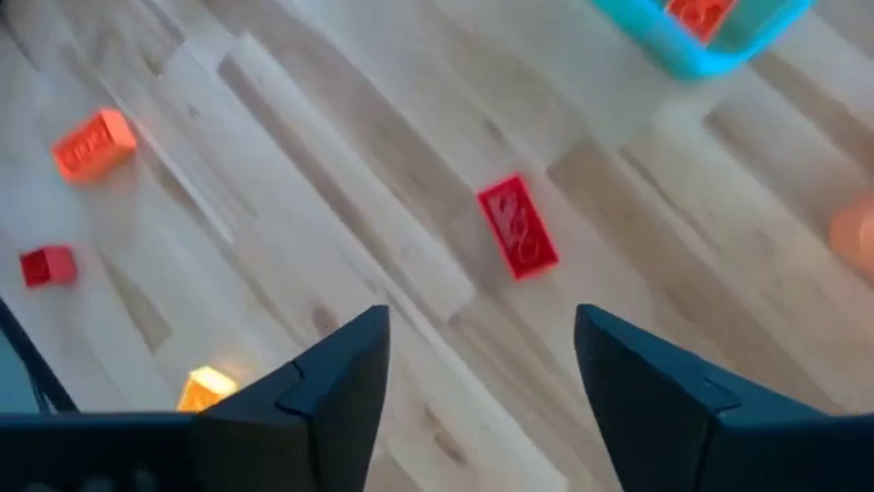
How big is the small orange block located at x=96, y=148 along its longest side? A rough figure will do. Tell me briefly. The actual length of the small orange block located at x=96, y=148 is close to 7 centimetres.
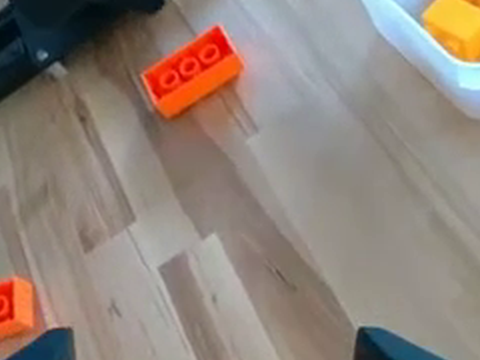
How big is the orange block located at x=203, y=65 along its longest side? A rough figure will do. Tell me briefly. The actual length of the orange block located at x=203, y=65 is close to 7 centimetres.
